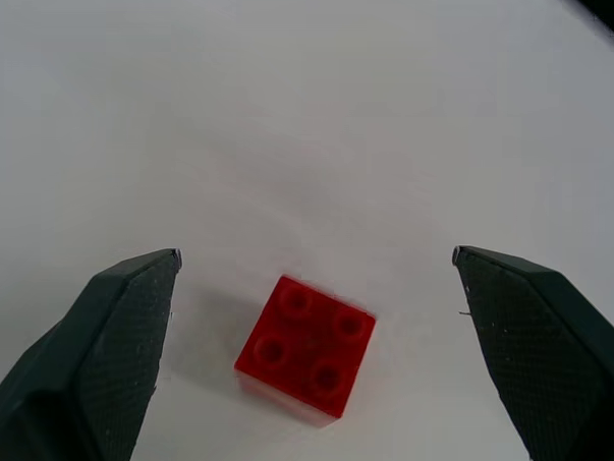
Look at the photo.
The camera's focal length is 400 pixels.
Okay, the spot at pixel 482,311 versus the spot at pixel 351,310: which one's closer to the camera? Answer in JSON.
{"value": "spot at pixel 482,311"}

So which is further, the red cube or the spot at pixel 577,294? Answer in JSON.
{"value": "red cube"}

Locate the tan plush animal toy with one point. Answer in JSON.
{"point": null}

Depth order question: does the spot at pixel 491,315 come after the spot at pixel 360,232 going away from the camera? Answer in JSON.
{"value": false}

